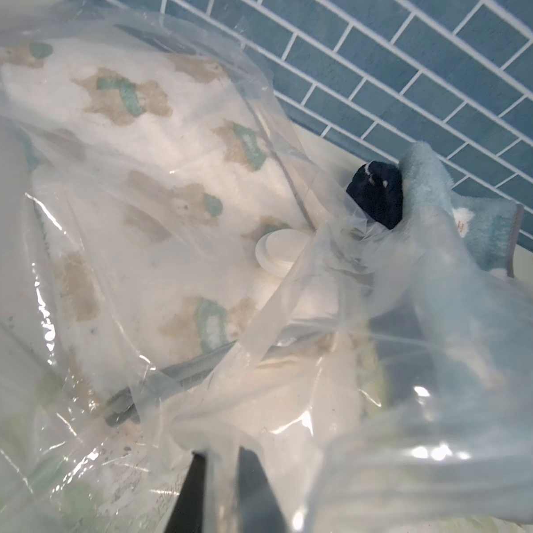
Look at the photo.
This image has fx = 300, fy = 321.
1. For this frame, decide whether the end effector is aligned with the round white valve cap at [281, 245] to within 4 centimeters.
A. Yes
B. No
B. No
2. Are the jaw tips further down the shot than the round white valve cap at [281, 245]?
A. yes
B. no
A. yes
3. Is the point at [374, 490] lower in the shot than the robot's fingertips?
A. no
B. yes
B. yes
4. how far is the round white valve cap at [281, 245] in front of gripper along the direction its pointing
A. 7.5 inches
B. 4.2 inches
A. 7.5 inches
